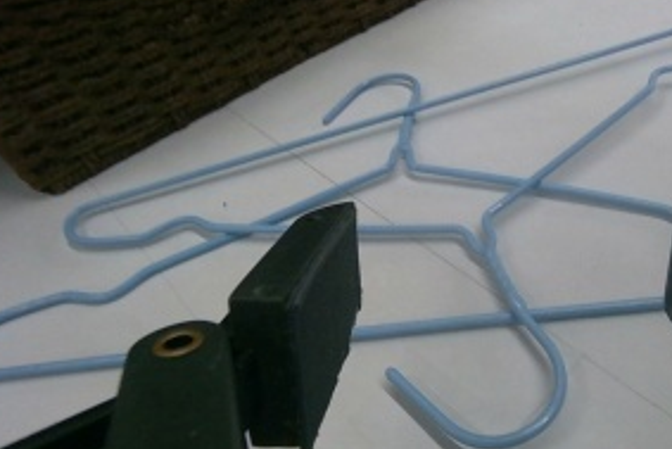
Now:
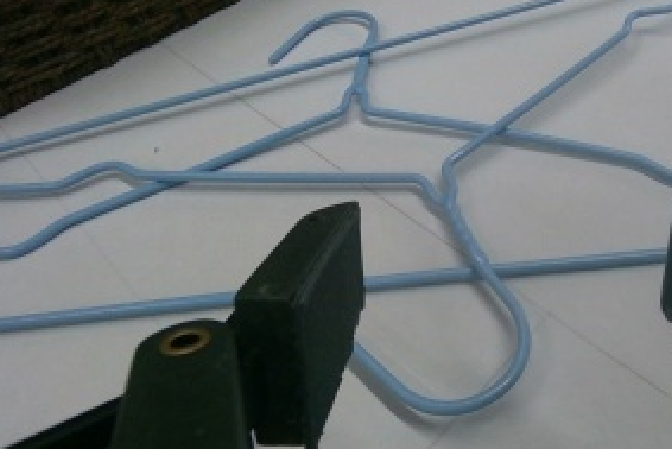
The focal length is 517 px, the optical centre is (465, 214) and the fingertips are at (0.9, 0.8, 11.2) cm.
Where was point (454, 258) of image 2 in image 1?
[494, 304]
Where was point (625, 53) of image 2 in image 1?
[652, 108]
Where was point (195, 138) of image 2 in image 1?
[259, 194]
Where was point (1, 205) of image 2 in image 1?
[94, 256]
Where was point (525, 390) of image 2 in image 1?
[563, 428]
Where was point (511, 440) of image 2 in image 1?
out of view
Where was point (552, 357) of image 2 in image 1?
[588, 397]
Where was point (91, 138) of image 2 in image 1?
[168, 195]
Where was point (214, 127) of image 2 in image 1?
[276, 183]
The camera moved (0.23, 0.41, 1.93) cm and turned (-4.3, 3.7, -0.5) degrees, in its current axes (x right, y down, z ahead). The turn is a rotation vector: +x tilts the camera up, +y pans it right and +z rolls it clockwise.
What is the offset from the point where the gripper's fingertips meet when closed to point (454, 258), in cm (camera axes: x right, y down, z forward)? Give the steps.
Match in image 1: (494, 304)
Lens distortion: small
With the camera's turn undone = (494, 304) rotated by (4.3, -3.7, 0.5) degrees = (460, 264)
Parallax in x = 460 - 454 = 6 px, too small to triangulate
Depth by eye: about 19.4 cm
Right of the camera = (x - centre x) * depth / focal length = (454 - 465) * 19.4 / 517 = -0.4 cm
Down from the camera = (y - centre y) * depth / focal length = (258 - 214) * 19.4 / 517 = 1.7 cm
Offset = (right, down, depth) - fingertips = (-0.4, 1.7, 19.4) - (0.9, 0.8, 11.2) = (-1.3, 0.9, 8.2) cm
Between the fingers? no
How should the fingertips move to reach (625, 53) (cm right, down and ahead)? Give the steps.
Match in image 1: (652, 108)
Lens distortion: small
With the camera's turn undone = (652, 108) rotated by (4.3, -3.7, 0.5) degrees = (619, 71)
Parallax in y = 71 - 53 = 18 px
Pixels from centre = 71 - 214 = -143 px
Depth = (focal length * move down - pixels from centre * move ahead) / parallax = (517 * 0.41 - (-143) * 1.93) / 18 = (211.97 - (-275.99)) / 18 = 487.96 / 18 = 27.1 cm
Right of the camera = (x - centre x) * depth / focal length = (625 - 465) * 27.1 / 517 = 8.4 cm
Down from the camera = (y - centre y) * depth / focal length = (53 - 214) * 27.1 / 517 = -8.4 cm
Offset = (right, down, depth) - fingertips = (8.4, -8.4, 27.1) - (0.9, 0.8, 11.2) = (7.5, -9.2, 15.9) cm
Between the fingers? no
